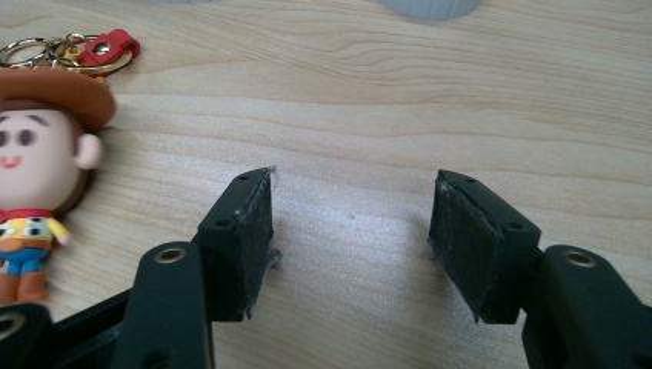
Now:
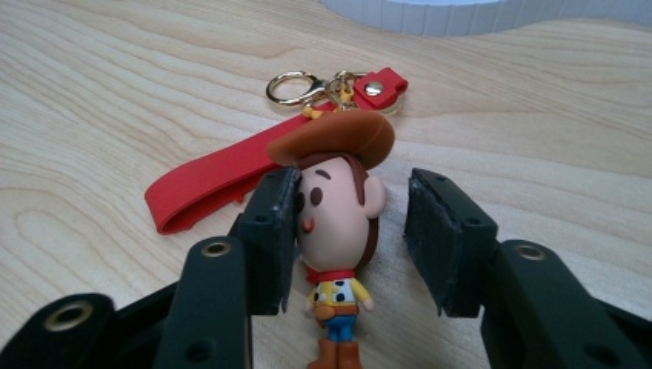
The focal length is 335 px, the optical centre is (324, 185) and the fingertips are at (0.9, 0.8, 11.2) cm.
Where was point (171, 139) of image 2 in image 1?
out of view
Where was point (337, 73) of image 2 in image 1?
[67, 36]
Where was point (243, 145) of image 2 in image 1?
out of view
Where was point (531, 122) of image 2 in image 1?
[244, 68]
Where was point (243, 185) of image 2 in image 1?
out of view
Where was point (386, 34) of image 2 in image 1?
[138, 2]
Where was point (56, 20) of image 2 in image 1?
out of view
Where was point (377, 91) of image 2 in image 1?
[105, 50]
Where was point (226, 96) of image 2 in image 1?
out of view
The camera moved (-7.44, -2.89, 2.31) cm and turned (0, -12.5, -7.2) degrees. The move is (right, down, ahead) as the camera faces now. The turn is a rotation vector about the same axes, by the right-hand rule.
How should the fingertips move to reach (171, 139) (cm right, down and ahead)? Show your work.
Match in image 1: out of view, so can't triangulate
Depth by eye: about 14.5 cm
Right of the camera = (x - centre x) * depth / focal length = (171 - 324) * 14.5 / 335 = -6.6 cm
Down from the camera = (y - centre y) * depth / focal length = (139 - 185) * 14.5 / 335 = -2.0 cm
From the fingertips = (right, down, depth) - fingertips = (-6.6, -2.0, 14.5) - (0.9, 0.8, 11.2) = (-7.5, -2.8, 3.3) cm
Is that point where the fingertips would close? no
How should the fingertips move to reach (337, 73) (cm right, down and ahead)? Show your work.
Match in image 1: (67, 36)
Lens distortion: small
Without the rotation = (67, 36) rotated by (0, 12.5, 7.2) degrees = (185, 31)
Shift in x = 185 - 337 = -152 px
Pixels from centre = 185 - 324 = -139 px
Depth = (focal length * move right - pixels from centre * move ahead) / shift = (335 * (-7.44) - (-139) * 2.31) / (-152) = (-2492.4 - (-321.09)) / (-152) = -2171.31 / (-152) = 14.3 cm
Right of the camera = (x - centre x) * depth / focal length = (337 - 324) * 14.3 / 335 = 0.6 cm
Down from the camera = (y - centre y) * depth / focal length = (73 - 185) * 14.3 / 335 = -4.8 cm
From the fingertips = (right, down, depth) - fingertips = (0.6, -4.8, 14.3) - (0.9, 0.8, 11.2) = (-0.3, -5.6, 3.1) cm
Is that point where the fingertips would close? no
